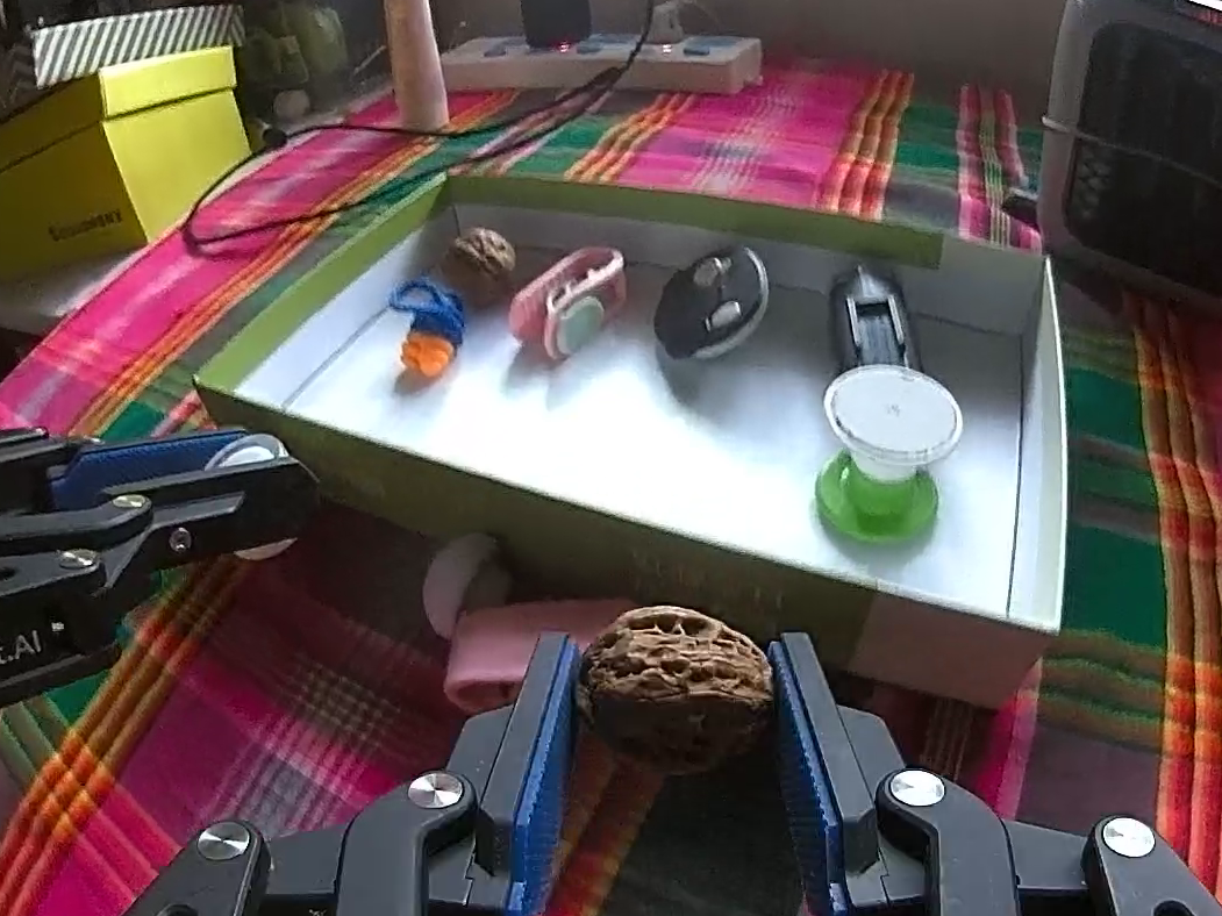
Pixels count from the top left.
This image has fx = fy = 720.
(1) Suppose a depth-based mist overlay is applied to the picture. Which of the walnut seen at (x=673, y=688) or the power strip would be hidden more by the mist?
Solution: the power strip
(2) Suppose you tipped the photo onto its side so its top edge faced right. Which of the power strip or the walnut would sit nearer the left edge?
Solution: the walnut
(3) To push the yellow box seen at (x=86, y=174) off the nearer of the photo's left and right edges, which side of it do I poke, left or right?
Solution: right
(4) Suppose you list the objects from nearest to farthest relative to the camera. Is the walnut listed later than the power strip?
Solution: no
